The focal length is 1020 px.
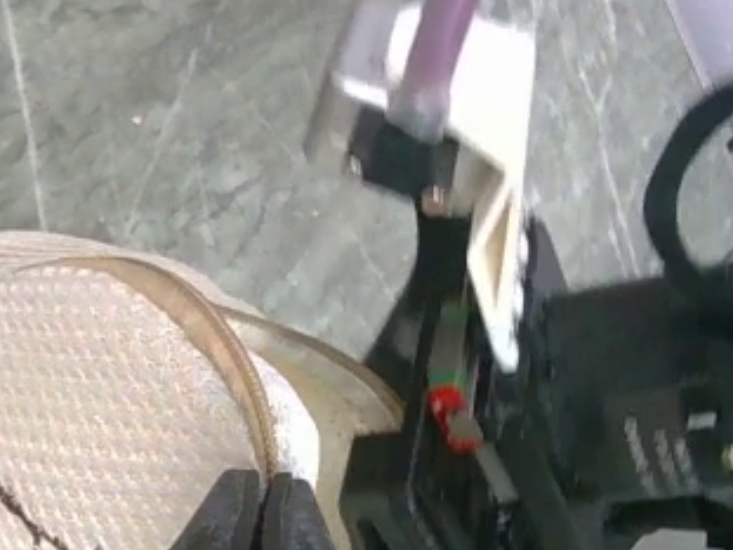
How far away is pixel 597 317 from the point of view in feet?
0.821

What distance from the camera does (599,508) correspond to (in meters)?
0.260

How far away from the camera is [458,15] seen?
216 mm

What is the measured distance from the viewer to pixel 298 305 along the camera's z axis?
1.555ft

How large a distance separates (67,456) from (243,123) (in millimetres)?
317

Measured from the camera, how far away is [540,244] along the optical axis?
27.1 centimetres

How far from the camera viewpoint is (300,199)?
48.5cm

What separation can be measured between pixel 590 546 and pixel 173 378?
0.444 ft

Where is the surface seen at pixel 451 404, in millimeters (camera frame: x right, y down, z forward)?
(18, 29, 222)

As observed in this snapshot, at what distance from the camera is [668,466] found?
0.242m

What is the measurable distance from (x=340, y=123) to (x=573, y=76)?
0.436 meters

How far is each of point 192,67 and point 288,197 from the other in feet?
0.239

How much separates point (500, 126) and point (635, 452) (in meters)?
0.087

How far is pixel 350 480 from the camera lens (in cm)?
20.8

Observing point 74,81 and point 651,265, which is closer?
point 74,81

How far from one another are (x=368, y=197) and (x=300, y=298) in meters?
0.068

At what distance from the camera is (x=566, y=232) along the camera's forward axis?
596mm

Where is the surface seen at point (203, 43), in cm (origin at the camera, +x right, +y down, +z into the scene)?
(-7.4, -10.3, 46.7)

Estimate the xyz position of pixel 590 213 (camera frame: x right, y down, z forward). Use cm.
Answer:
(13.0, -3.5, 61.0)
